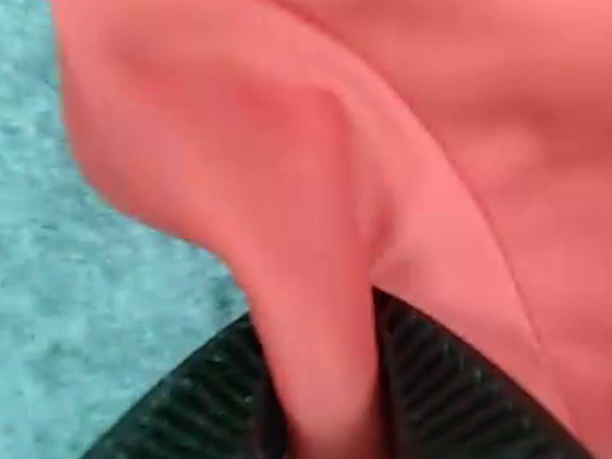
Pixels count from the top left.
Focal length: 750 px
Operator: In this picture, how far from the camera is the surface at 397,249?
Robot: ~5.0 inches
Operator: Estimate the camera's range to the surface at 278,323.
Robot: ~4.5 inches
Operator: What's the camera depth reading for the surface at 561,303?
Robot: ~5.2 inches
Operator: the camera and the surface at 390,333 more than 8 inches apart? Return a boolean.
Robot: False
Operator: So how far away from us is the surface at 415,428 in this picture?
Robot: ~3.9 inches
